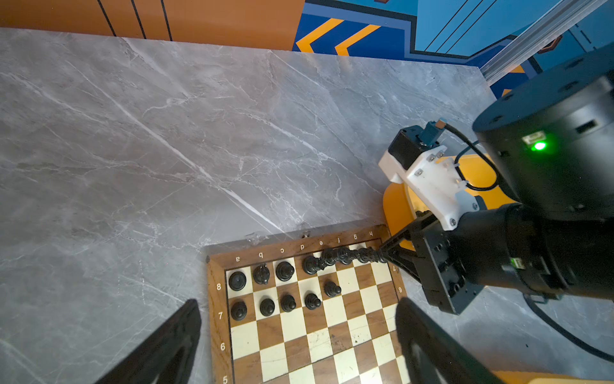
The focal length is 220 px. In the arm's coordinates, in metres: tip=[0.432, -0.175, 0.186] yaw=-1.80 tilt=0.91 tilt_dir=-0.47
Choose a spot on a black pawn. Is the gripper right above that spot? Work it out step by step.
Black pawn: pixel (240, 308)
Spot straight below the gripper: (254, 297)
Error right in the image: about -0.014 m
Error up in the image: about -0.009 m
Image right, in the arm's axes = (cos(yaw), sin(yaw)) = (cos(-1.80), sin(-1.80)) = (-0.227, -0.974)
Image up, in the arm's axes = (-sin(yaw), cos(yaw)) = (0.974, -0.227)
Move = error right * image right + error up * image up = -0.014 * (-0.227, -0.974) + (-0.009) * (0.974, -0.227) = (-0.006, 0.016) m
Target = tip + move = (0.432, -0.175) + (-0.006, 0.016) = (0.426, -0.159) m
Length of the move = sqrt((-0.006)^2 + 0.016^2) = 0.017 m
Lined up (within 0.02 m)? 0.017 < 0.02, so yes
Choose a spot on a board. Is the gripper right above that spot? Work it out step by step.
Board: pixel (335, 343)
Spot straight below the gripper: (254, 297)
Error right in the image: about 0.093 m
Error up in the image: about -0.045 m
Image right, in the arm's axes = (cos(yaw), sin(yaw)) = (cos(-1.80), sin(-1.80)) = (-0.227, -0.974)
Image up, in the arm's axes = (-sin(yaw), cos(yaw)) = (0.974, -0.227)
Move = error right * image right + error up * image up = 0.093 * (-0.227, -0.974) + (-0.045) * (0.974, -0.227) = (-0.065, -0.080) m
Target = tip + move = (0.432, -0.175) + (-0.065, -0.080) = (0.367, -0.255) m
Length of the move = sqrt((-0.065)^2 + (-0.080)^2) = 0.103 m
Lined up (within 0.02 m)? 0.103 >= 0.02, so no
